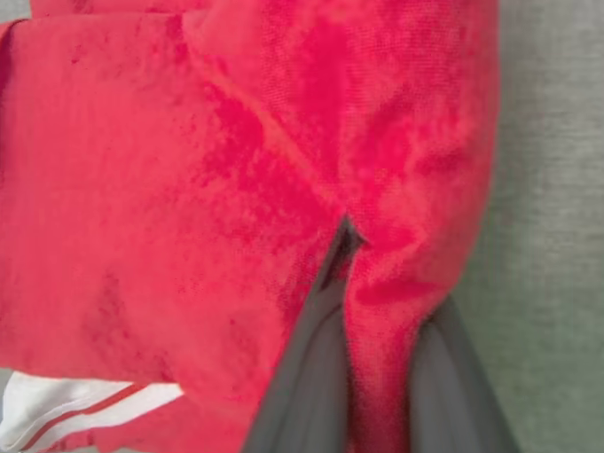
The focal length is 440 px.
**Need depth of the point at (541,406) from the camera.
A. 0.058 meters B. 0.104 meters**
B

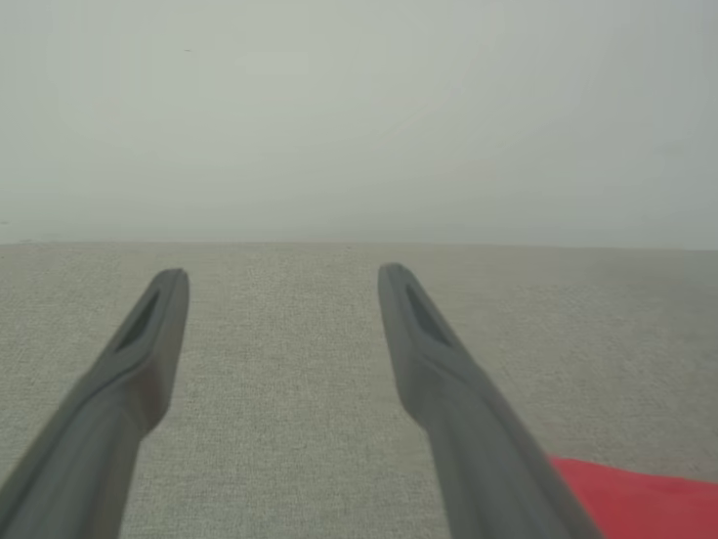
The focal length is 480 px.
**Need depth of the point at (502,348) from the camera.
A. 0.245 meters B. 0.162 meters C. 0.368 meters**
C

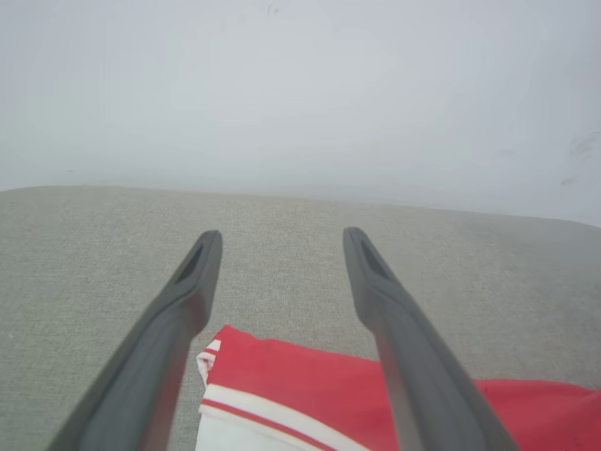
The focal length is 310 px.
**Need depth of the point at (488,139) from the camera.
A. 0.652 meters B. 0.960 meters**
A

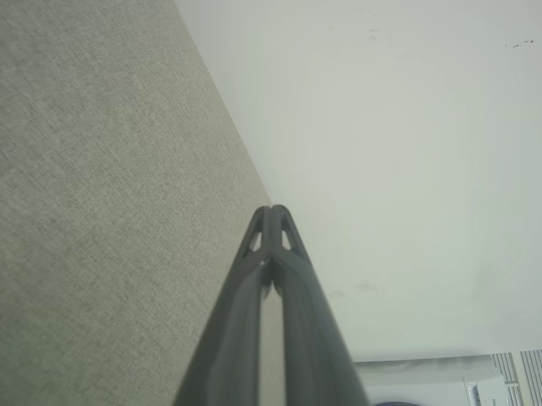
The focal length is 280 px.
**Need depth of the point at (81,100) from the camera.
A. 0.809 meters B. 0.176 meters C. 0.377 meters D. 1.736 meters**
B

